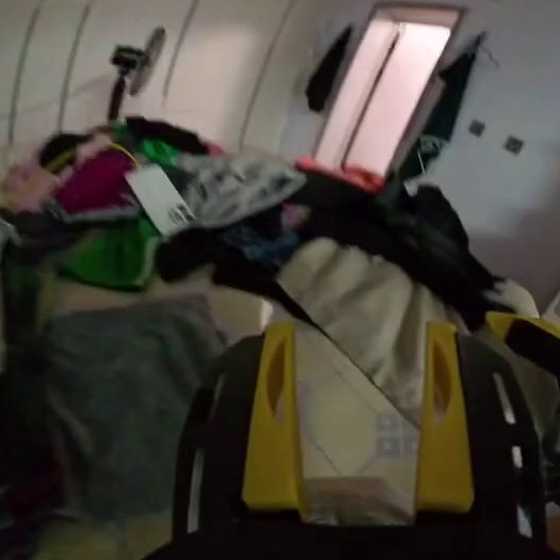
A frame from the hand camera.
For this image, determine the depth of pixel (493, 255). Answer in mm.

1756 mm

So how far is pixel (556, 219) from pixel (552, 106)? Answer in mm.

828 mm

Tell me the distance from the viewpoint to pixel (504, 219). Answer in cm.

166.8 cm

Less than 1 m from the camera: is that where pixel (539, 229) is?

no

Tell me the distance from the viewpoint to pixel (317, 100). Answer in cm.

261.5 cm

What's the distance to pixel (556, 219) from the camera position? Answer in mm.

1367 mm

